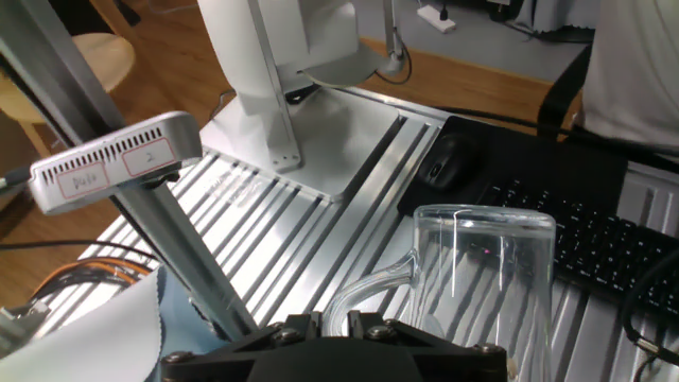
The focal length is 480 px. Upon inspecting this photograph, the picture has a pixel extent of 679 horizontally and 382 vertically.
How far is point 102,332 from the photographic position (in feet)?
1.889

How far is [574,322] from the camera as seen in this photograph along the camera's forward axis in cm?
53.8

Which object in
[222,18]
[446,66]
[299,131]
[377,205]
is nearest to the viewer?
[222,18]

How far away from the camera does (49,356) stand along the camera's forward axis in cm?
56.8

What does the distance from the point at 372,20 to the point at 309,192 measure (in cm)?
221.7

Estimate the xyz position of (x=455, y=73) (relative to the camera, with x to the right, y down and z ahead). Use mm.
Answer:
(539, -539, 2292)

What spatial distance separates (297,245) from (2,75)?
1.362 meters

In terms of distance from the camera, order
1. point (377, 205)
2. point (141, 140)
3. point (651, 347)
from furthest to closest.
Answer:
1. point (377, 205)
2. point (651, 347)
3. point (141, 140)

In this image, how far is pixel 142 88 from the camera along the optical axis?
2.497 metres

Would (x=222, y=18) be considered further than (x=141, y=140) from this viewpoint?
Yes

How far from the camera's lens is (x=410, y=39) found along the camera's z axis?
8.281 ft

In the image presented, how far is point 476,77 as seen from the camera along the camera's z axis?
2.250m

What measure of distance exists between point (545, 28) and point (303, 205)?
6.764ft

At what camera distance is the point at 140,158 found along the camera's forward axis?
0.232m

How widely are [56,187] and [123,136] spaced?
0.041 meters

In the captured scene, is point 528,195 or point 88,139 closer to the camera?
point 88,139

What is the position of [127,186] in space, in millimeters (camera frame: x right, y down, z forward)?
(-109, 0, 245)

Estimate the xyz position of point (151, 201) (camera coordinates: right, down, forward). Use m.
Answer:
(-0.133, 0.010, 0.333)

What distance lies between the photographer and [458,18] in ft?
8.494

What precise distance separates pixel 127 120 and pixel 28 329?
190.0 cm

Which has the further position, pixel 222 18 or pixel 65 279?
pixel 65 279

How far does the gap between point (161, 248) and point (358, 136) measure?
1.443 ft

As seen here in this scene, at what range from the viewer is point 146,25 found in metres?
2.999
